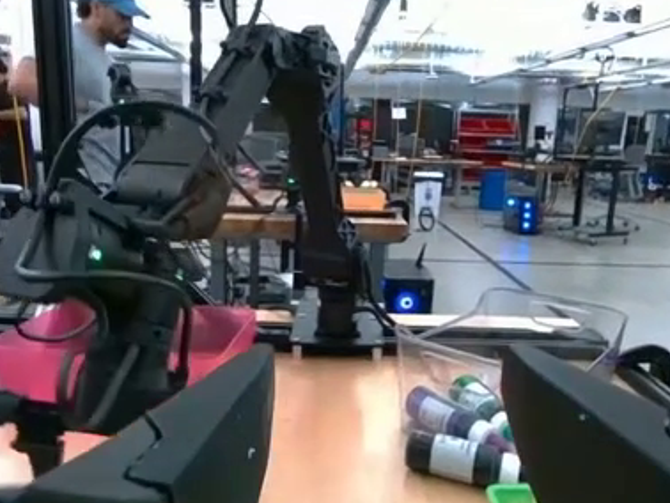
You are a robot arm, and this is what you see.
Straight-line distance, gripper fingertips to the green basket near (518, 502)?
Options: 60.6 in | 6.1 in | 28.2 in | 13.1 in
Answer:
13.1 in
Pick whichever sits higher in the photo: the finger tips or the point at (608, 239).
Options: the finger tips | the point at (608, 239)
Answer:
the point at (608, 239)
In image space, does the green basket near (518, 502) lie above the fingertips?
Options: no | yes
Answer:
no
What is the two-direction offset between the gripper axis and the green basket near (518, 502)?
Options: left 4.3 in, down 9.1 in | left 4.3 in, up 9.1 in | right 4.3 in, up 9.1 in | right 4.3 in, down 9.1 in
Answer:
right 4.3 in, down 9.1 in
